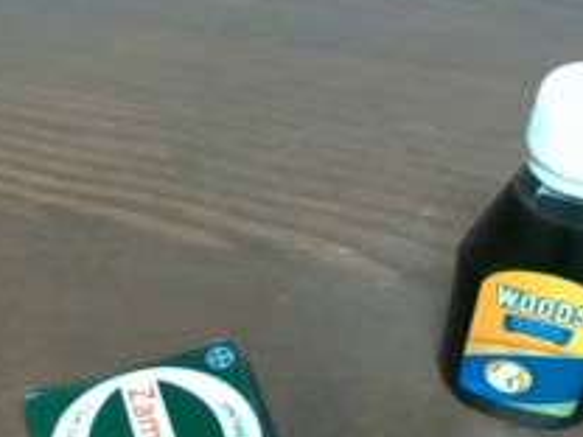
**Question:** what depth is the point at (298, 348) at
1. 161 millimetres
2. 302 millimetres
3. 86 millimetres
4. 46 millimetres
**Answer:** 2. 302 millimetres

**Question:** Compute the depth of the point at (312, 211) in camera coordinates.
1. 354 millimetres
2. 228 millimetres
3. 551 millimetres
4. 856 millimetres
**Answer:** 1. 354 millimetres

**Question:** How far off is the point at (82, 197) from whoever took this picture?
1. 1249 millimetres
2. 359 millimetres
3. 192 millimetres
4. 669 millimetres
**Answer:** 2. 359 millimetres

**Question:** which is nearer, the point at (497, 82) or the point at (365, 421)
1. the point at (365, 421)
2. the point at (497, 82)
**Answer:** 1. the point at (365, 421)

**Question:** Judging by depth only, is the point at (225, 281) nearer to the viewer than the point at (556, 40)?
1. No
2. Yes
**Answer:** 2. Yes

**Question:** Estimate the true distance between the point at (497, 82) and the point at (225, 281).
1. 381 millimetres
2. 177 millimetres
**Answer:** 2. 177 millimetres

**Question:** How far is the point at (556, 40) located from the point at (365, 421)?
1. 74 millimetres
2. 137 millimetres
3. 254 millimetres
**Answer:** 3. 254 millimetres

